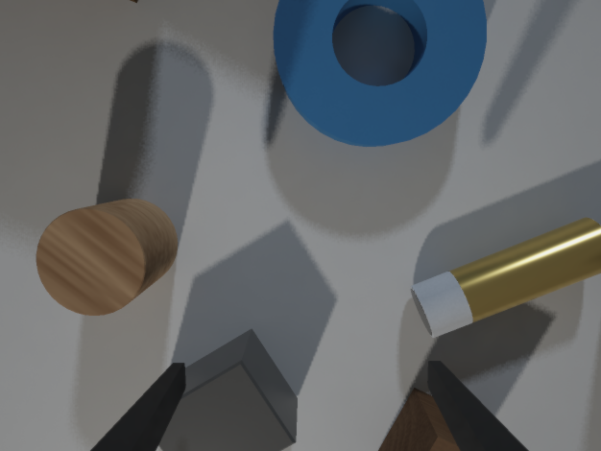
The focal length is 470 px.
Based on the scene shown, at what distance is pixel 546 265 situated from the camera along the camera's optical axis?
16.8 cm

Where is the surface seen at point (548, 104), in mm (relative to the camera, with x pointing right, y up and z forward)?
(94, 46, 180)

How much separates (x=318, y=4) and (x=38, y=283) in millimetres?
152

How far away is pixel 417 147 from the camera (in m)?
0.18

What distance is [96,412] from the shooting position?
200mm

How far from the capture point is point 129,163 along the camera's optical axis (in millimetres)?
185

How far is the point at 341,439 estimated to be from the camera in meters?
0.20

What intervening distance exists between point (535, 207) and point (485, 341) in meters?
0.06

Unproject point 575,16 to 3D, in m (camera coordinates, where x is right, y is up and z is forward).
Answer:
(0.102, 0.077, 0.176)

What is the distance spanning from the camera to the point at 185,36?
0.18 m

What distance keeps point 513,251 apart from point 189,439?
5.27 inches

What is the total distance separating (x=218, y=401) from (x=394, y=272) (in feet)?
0.27

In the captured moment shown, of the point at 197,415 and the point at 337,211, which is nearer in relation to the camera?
the point at 197,415

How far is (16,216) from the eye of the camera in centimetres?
18.9

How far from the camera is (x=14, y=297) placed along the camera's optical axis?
0.19 metres
